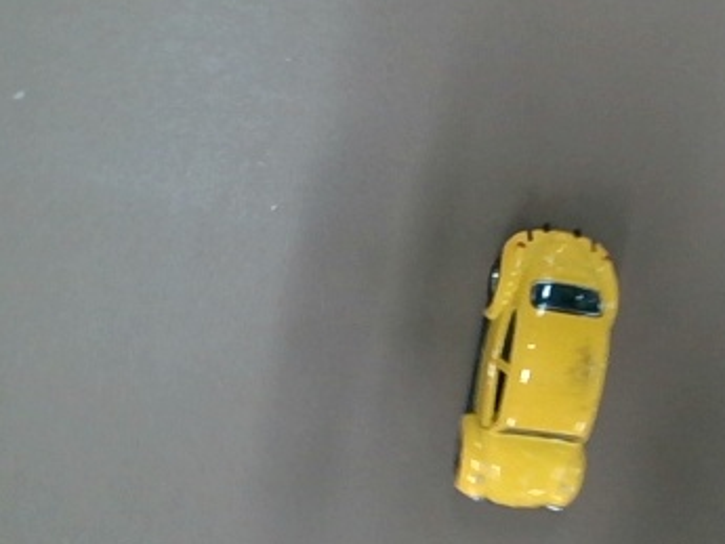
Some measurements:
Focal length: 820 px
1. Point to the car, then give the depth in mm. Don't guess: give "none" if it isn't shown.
(536,370), 275 mm
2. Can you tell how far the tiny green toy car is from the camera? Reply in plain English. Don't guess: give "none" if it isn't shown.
none
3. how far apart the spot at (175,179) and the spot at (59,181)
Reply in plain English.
The distance is about 39 mm.
